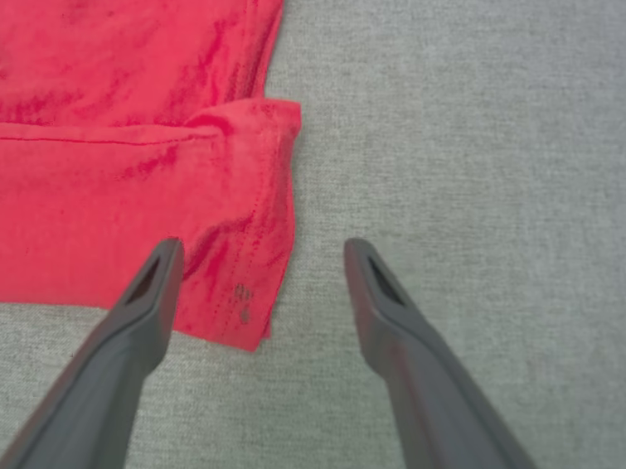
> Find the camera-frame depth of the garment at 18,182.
roughly 5.7 in
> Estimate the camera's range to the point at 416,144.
roughly 6.8 in
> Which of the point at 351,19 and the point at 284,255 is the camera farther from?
the point at 351,19
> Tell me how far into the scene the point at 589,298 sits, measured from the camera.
roughly 6.6 in
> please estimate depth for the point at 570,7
roughly 7.8 in
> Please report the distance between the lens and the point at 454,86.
roughly 7.1 in
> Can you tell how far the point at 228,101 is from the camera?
roughly 6.3 in
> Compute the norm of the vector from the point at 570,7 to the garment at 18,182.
roughly 10.0 in
